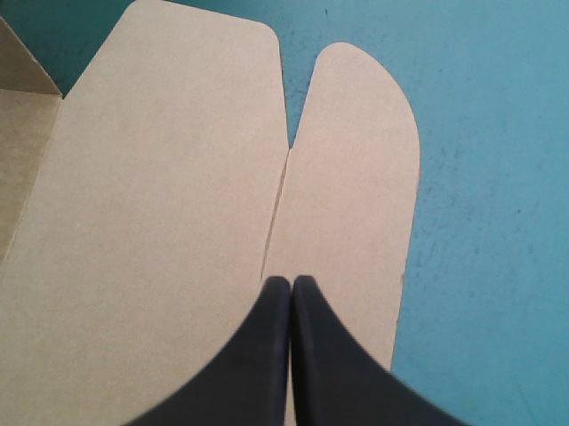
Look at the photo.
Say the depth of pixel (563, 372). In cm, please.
It's about 29.7 centimetres away.
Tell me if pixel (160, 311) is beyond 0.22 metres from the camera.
Yes.
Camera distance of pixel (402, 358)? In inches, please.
11.9 inches, roughly.
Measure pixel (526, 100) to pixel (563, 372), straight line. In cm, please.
19.8 centimetres
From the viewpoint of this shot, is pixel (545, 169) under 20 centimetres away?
No.
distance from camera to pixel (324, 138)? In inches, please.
Looks like 13.5 inches.
